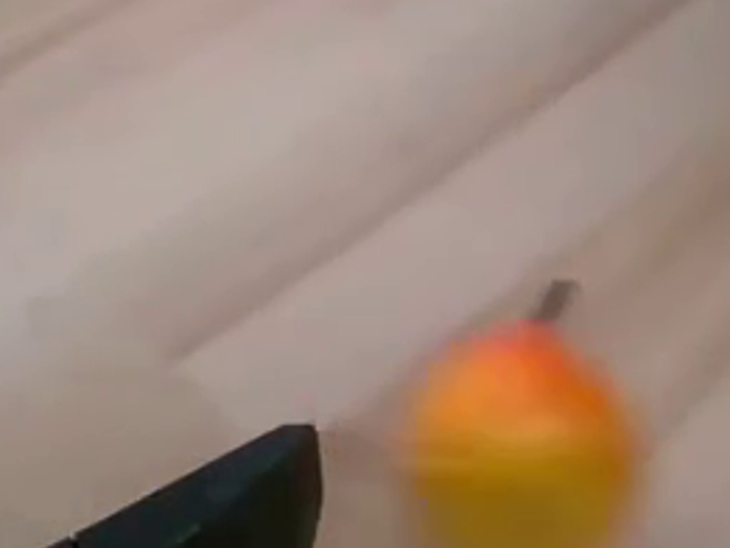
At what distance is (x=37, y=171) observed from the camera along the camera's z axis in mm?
156

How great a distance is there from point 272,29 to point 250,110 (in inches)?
0.75

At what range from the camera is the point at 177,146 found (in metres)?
0.16

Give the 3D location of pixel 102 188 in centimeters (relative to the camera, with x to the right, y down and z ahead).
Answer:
(-4.1, -1.3, 15.4)

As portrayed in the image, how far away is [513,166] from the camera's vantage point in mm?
155

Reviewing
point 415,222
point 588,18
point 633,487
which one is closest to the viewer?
point 633,487

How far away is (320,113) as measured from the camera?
0.16 meters

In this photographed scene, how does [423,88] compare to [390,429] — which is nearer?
[390,429]

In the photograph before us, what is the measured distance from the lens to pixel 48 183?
0.15 m

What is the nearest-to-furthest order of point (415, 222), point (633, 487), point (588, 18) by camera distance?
1. point (633, 487)
2. point (415, 222)
3. point (588, 18)

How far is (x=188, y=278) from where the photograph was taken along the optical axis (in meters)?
0.14

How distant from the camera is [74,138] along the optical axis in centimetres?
15.9

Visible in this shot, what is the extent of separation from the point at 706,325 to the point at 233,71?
9.2 cm

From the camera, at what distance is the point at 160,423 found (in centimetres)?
13.4

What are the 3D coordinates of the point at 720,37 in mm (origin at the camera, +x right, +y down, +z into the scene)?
(70, -47, 170)

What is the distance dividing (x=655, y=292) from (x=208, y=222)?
7.3cm

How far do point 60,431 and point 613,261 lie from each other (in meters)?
0.09

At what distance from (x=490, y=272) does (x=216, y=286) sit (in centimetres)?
4.2

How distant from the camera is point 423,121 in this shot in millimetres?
160

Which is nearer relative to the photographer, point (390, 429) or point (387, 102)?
point (390, 429)

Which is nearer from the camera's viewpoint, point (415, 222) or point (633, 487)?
point (633, 487)

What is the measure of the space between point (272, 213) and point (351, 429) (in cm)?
3.9

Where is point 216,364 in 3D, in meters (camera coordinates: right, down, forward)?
(-0.021, 0.013, 0.138)
